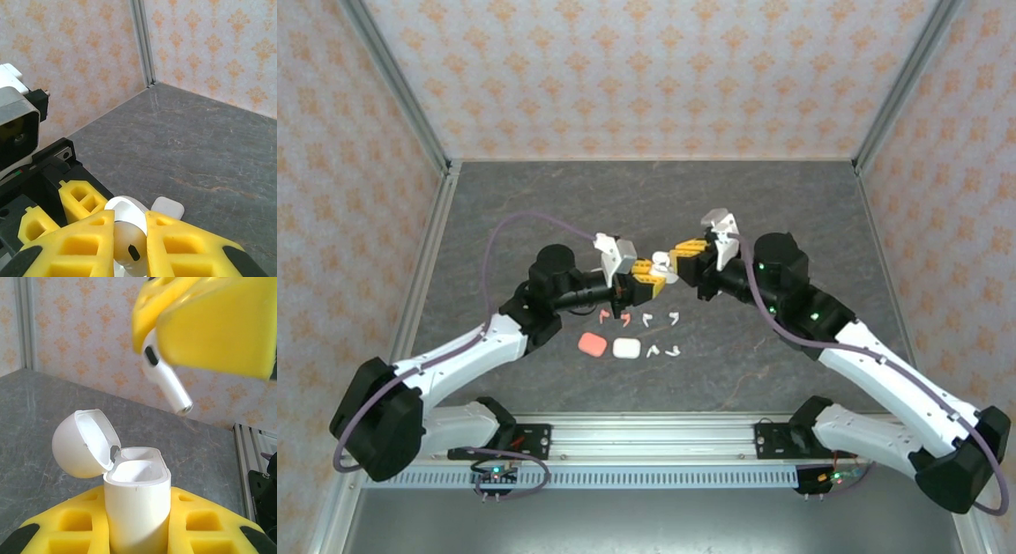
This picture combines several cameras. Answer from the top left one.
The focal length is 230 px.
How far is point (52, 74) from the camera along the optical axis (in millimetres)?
692

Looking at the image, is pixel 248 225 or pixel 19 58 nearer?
pixel 248 225

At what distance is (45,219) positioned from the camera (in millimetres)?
134

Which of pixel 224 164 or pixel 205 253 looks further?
pixel 224 164

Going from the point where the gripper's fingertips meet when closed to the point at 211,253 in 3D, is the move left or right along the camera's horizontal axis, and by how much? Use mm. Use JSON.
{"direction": "right", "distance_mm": 22}

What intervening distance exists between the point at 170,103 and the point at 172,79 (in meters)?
0.157

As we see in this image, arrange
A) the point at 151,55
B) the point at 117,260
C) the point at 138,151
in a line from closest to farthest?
the point at 117,260
the point at 138,151
the point at 151,55

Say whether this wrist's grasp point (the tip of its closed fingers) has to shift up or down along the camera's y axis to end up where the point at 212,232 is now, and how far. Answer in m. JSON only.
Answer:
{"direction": "down", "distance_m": 0.130}

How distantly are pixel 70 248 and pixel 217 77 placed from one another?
2.336ft

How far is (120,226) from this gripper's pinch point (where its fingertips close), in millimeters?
6

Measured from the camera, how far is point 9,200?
14.5 centimetres

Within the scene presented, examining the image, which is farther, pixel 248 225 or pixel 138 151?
pixel 138 151

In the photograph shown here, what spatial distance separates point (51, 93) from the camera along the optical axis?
713 millimetres

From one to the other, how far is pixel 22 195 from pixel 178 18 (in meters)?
0.710

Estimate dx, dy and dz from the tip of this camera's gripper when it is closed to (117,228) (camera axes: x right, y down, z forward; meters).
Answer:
(-0.006, 0.000, -0.008)

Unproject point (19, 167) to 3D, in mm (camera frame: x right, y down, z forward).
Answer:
(-87, 21, 161)

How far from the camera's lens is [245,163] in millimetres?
497

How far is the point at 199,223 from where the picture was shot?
1.358ft

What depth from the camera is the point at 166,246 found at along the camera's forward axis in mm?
68

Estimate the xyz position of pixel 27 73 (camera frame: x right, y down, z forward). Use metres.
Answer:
(-0.324, -0.190, 0.645)

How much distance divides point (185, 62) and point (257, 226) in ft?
1.812

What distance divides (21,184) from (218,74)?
0.662m

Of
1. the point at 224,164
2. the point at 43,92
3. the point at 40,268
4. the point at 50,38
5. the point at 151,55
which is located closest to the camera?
the point at 40,268

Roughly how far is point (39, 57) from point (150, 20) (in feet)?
1.315

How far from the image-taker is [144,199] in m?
0.476

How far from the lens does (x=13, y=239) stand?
0.401ft

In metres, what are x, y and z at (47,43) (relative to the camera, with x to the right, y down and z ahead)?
(-0.267, -0.279, 0.647)
